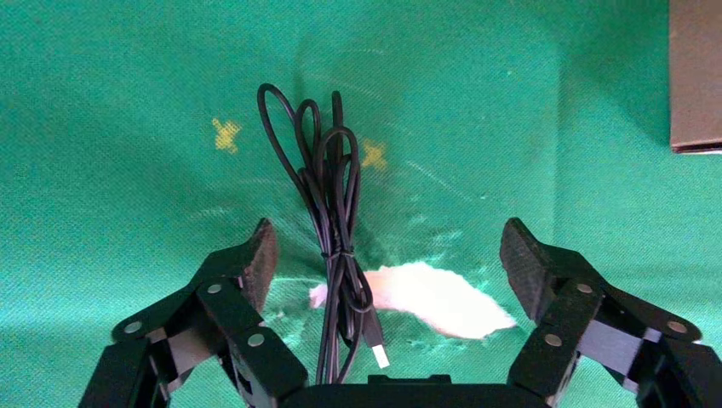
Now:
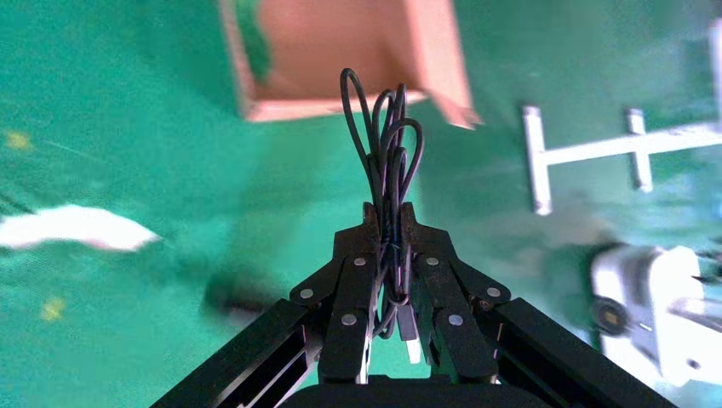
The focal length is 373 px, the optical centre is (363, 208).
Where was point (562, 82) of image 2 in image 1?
out of view
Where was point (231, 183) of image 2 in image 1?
[633, 258]
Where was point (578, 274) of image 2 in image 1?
out of view
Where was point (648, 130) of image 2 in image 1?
out of view
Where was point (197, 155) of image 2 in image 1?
[596, 207]
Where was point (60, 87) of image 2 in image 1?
[439, 79]
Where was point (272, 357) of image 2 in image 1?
on the gripper
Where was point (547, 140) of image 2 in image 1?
out of view
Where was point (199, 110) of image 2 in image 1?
[613, 133]
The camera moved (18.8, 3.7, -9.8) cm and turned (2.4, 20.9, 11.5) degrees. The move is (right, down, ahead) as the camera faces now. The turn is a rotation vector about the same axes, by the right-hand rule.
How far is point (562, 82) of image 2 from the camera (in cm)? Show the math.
Same point in image 1: out of view, so can't triangulate
Depth ≈ 56.7 cm
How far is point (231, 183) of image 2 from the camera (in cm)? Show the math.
Same point in image 1: (633, 258)
Lens distortion: small
Corrected for the turn = (633, 258) rotated by (-2.4, -20.9, -11.5) degrees = (469, 231)
Disparity in x = 469 − 231 = 238 px
Pixels from centre = 469 − 363 = 106 px
Depth = (focal length × move right − pixels from centre × move ahead) / disparity = (373 × 18.8 − 106 × (-9.8)) / 238 = (7012.4 − (-1038.8)) / 238 = 8051.2 / 238 = 33.8 cm
